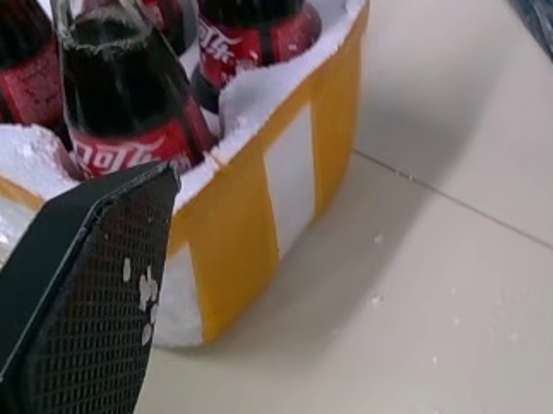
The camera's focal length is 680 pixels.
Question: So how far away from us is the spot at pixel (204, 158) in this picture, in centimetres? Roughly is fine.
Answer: That's 25 cm.

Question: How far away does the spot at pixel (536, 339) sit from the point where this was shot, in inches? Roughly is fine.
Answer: Looks like 12 in.

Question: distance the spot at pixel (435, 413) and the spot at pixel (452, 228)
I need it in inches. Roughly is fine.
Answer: 4 in or so.

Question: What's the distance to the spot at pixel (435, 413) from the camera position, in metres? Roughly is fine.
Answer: The depth is 0.30 m.

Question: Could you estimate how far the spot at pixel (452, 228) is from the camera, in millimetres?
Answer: Roughly 360 mm from the viewpoint.

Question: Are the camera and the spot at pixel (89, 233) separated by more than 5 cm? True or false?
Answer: true

